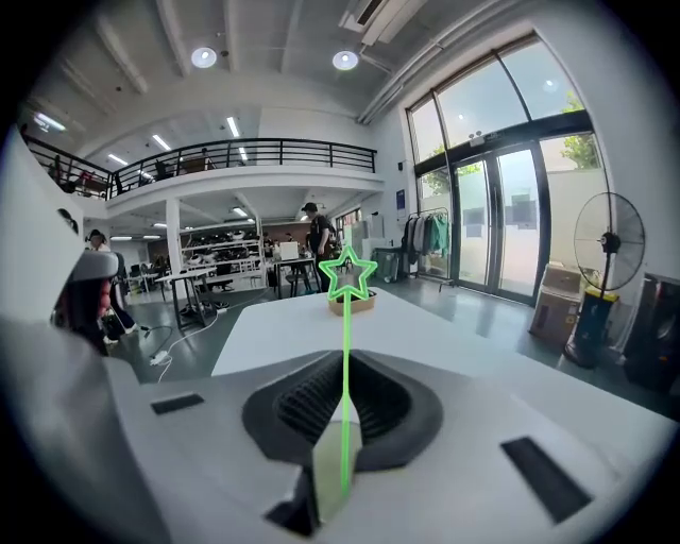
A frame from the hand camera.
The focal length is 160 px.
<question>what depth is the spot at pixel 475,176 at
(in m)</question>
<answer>Its depth is about 2.24 m.</answer>
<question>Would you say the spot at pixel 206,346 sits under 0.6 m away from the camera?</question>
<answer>No.</answer>
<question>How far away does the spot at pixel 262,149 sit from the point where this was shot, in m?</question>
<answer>That's 3.29 m.</answer>
